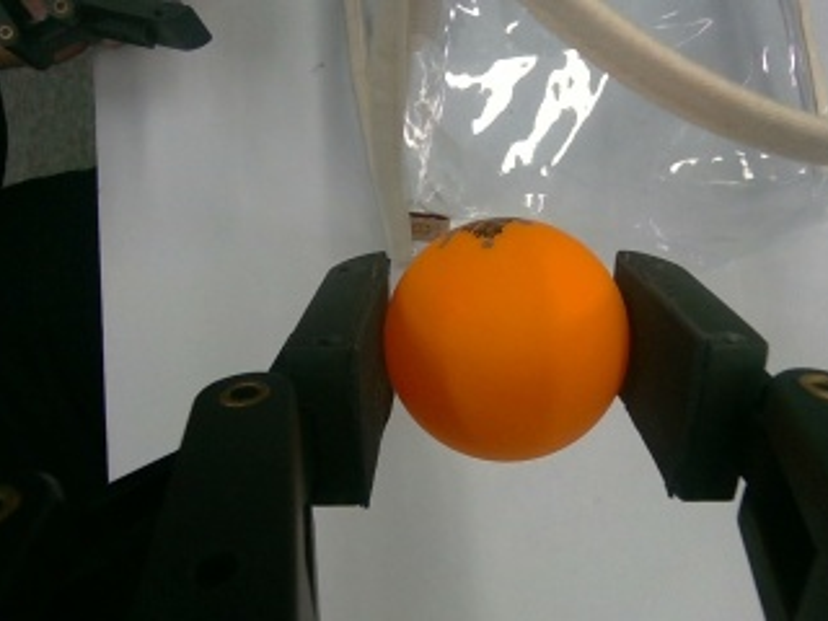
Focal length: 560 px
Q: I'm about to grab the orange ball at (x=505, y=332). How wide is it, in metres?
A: 0.041 m
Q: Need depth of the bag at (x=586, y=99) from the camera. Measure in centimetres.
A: Around 30.6 cm.
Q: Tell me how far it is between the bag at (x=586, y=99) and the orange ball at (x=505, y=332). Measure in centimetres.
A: It comes to 25.6 cm.
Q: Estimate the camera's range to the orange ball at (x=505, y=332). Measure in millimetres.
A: Looks like 87 mm.
